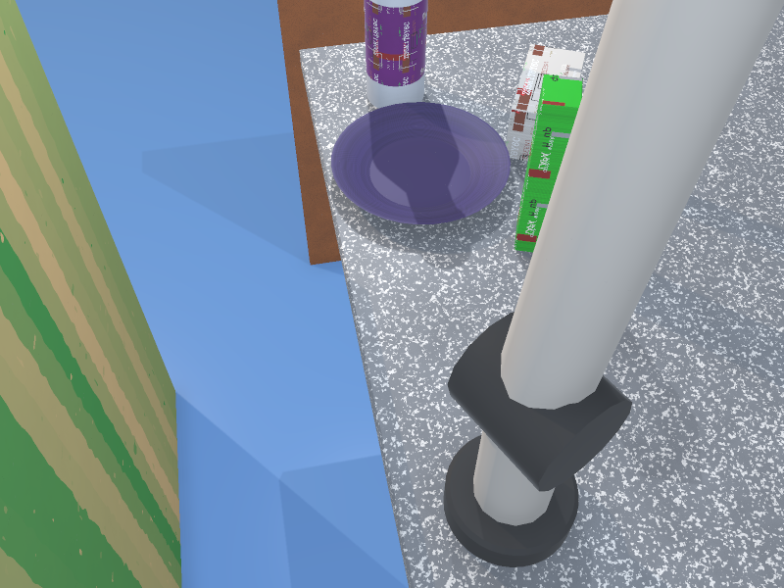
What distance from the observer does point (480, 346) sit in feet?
1.760

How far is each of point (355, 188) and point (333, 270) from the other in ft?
3.375

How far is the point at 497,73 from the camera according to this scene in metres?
1.078

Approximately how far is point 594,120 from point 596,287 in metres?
0.096

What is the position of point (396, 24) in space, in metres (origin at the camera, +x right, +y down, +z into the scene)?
(0.005, -0.315, 0.926)

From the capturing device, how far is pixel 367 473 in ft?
5.277

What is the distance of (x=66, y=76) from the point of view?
2412 millimetres

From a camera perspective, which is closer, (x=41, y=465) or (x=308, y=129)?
(x=41, y=465)

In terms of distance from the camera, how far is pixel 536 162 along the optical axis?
775mm

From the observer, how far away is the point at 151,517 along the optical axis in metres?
1.304

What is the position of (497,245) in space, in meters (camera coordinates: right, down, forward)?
(0.118, -0.054, 0.884)

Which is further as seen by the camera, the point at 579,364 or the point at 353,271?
the point at 353,271

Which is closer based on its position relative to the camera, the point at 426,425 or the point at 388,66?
the point at 426,425

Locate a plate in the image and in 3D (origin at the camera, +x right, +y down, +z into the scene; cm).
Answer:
(420, 163), at (3.5, -15.9, 96.1)

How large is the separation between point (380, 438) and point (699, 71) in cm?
49.2

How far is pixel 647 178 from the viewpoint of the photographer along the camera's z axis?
36.5 centimetres

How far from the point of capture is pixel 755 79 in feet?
3.507

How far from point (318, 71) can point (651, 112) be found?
0.801 meters
